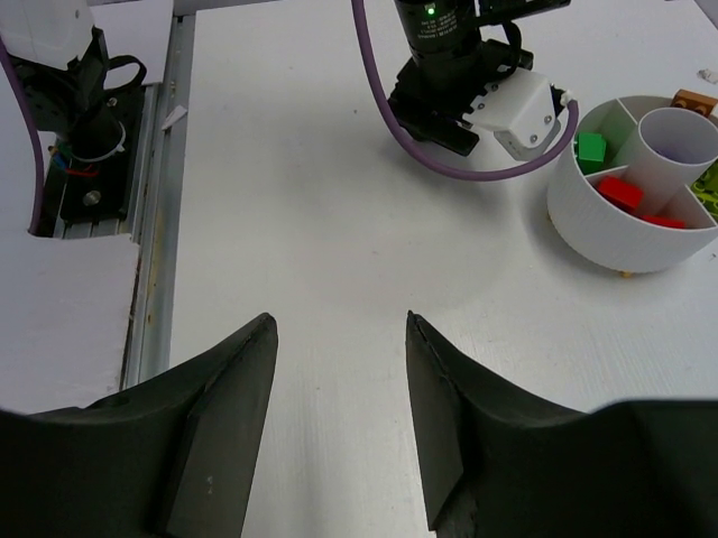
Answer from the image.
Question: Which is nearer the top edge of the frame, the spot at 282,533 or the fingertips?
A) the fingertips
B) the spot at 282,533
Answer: A) the fingertips

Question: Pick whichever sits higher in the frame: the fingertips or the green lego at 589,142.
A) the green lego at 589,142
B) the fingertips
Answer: A) the green lego at 589,142

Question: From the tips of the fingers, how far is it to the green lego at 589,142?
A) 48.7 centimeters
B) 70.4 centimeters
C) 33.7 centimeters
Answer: C) 33.7 centimeters

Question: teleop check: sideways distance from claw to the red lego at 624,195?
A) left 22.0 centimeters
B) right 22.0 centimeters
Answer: B) right 22.0 centimeters

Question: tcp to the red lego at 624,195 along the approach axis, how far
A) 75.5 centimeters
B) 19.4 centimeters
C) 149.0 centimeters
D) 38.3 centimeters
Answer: B) 19.4 centimeters

